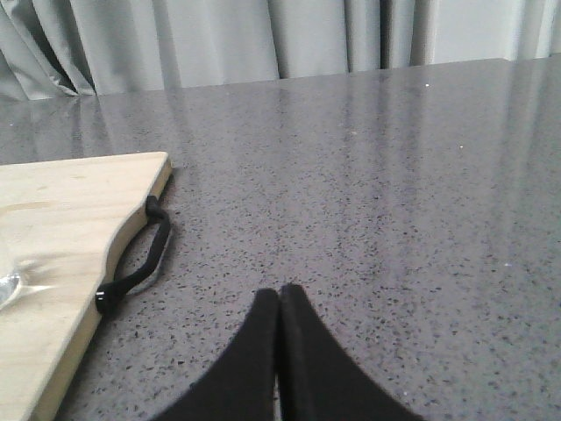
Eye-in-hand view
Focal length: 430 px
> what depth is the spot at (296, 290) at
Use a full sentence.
The spot at (296, 290) appears at a camera distance of 0.110 meters.
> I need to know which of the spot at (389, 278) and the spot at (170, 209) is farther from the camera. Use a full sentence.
Of the spot at (389, 278) and the spot at (170, 209), the more distant from the viewpoint is the spot at (170, 209).
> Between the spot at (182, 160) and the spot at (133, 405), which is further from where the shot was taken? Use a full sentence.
Of the spot at (133, 405) and the spot at (182, 160), the more remote from the camera is the spot at (182, 160).
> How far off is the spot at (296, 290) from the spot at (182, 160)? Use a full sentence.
Going straight from the spot at (182, 160) to the spot at (296, 290) covers 0.329 meters.
